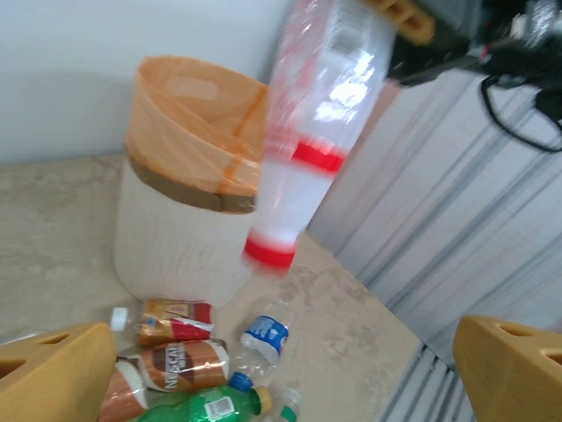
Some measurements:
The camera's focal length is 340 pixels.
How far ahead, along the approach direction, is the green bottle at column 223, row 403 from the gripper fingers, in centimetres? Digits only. 18.0
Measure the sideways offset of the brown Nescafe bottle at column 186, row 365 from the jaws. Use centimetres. 11.1 to the left
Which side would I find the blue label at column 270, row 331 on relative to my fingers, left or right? left
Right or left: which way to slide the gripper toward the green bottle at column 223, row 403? left
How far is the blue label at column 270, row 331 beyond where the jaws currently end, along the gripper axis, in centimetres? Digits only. 30.7
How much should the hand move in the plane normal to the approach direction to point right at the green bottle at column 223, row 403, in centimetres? 6.4 to the left and 29.6 down
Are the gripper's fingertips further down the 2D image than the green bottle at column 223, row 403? no
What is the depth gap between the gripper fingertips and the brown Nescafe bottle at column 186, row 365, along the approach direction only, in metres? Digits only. 0.212
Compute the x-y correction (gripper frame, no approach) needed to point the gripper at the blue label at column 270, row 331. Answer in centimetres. 1.4 to the left and 31.5 down
